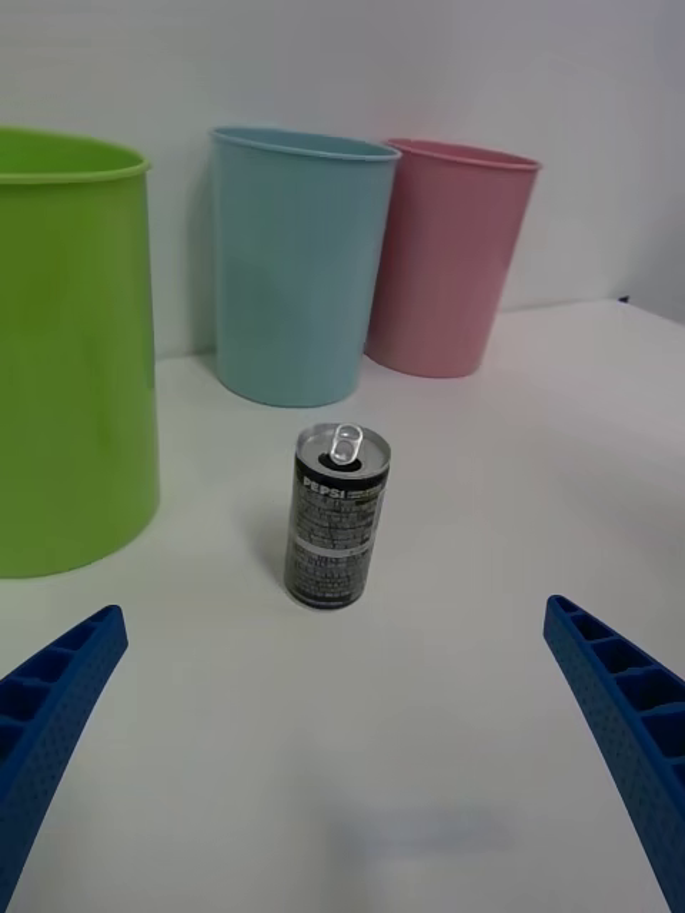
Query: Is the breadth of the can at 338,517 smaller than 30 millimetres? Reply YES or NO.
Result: NO.
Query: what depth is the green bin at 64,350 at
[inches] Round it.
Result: About 11 inches from the camera.
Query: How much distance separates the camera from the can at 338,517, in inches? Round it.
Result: Close to 12 inches.
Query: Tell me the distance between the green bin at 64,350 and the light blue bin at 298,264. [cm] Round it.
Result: That's roughly 24 centimetres.
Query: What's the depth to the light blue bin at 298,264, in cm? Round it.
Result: Close to 46 centimetres.
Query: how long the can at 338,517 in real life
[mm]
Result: Around 112 millimetres, longest side.
